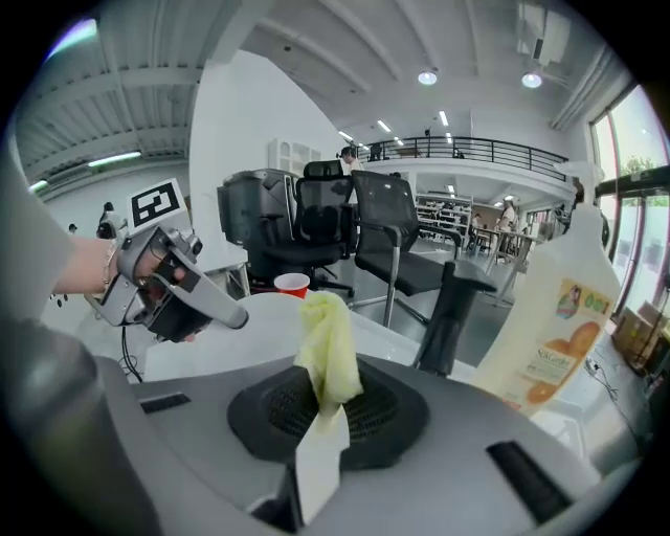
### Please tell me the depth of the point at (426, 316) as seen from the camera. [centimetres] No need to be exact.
Roughly 108 cm.

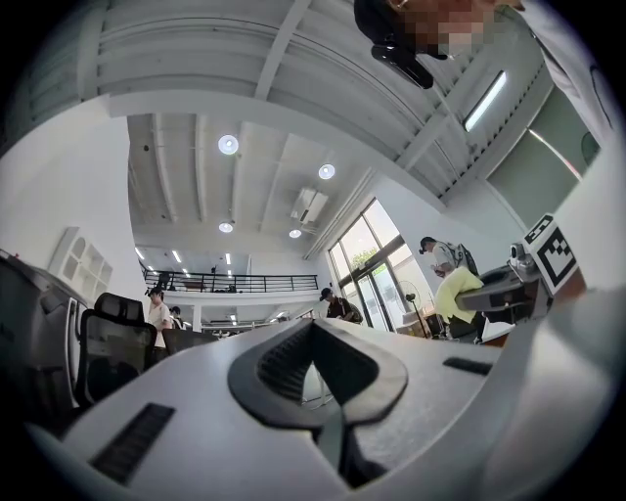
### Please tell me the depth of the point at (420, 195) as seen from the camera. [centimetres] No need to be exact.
Roughly 210 cm.

